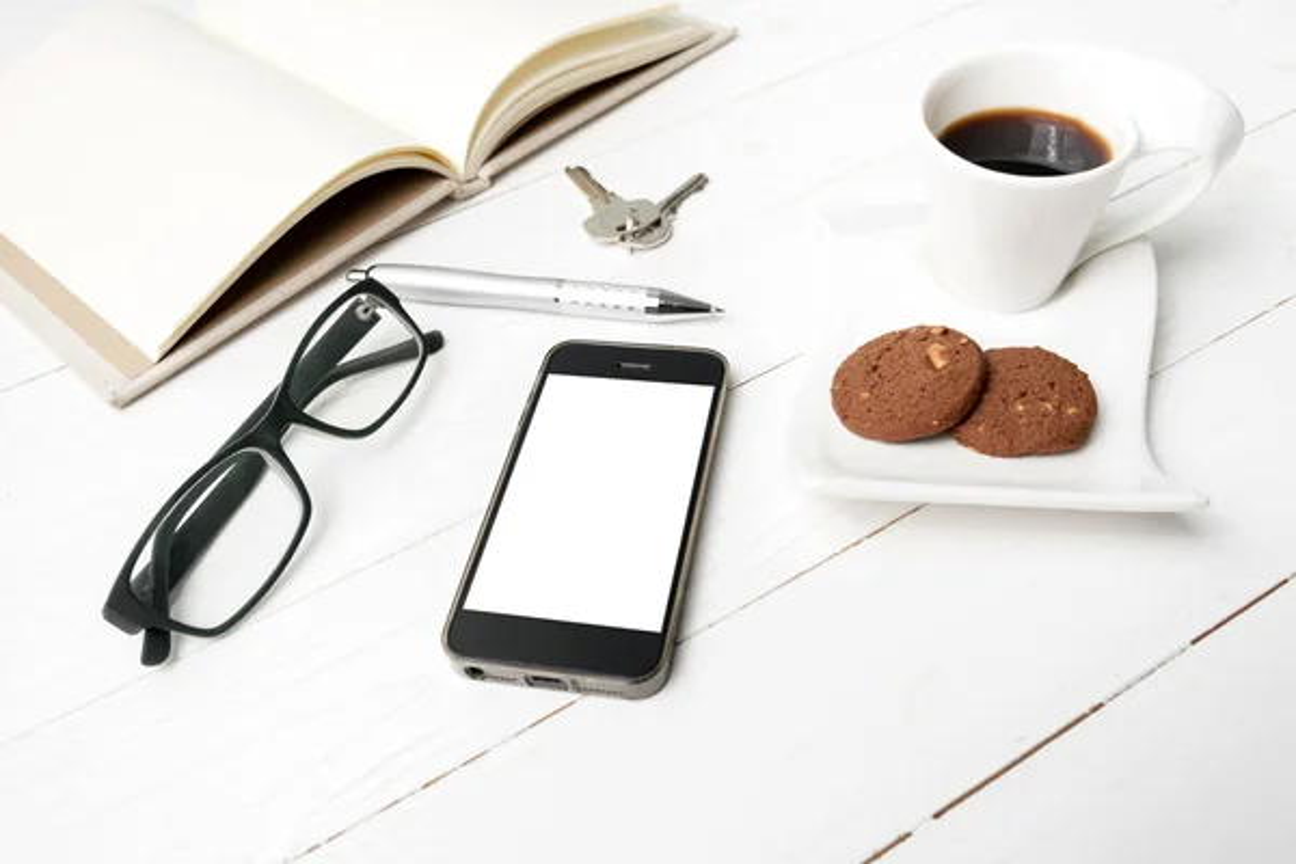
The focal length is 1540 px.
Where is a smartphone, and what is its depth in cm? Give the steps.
Pixel: (592, 523)
Endpoints: (532, 683), (657, 346)
Size in pixels = √((657 - 532)² + (683 - 346)²) = 359 px
Real size ≈ 11.8 cm
Depth = focal length × real size / size in pixels = 1540 × 11.8 / 359 = 50.6 cm
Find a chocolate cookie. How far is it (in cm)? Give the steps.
Pixel: (908, 383)
Endpoints: (832, 407), (983, 361)
Size in pixels = √((983 - 832)² + (407 - 361)²) = 158 px
Real size ≈ 5.0 cm
Depth = focal length × real size / size in pixels = 1540 × 5.0 / 158 = 48.7 cm
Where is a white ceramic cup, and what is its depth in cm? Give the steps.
Pixel: (1059, 210)
Endpoints: (927, 245), (1199, 81)
Size in pixels = √((1199 - 927)² + (245 - 81)²) = 318 px
Real size ≈ 10.7 cm
Depth = focal length × real size / size in pixels = 1540 × 10.7 / 318 = 51.8 cm
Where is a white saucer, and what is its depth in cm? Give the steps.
Pixel: (1059, 327)
Endpoints: (808, 383), (1145, 392)
Size in pixels = √((1145 - 808)² + (392 - 383)²) = 337 px
Real size ≈ 11.0 cm
Depth = focal length × real size / size in pixels = 1540 × 11.0 / 337 = 50.3 cm
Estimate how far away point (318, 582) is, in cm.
51.6
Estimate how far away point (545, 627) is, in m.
0.476
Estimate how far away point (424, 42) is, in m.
0.662
